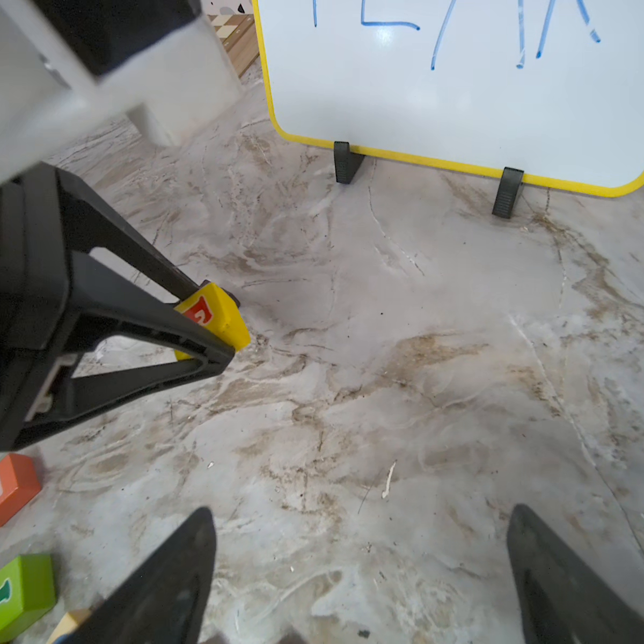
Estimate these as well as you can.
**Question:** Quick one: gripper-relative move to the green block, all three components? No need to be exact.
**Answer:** left 19 centimetres / down 12 centimetres / forward 5 centimetres

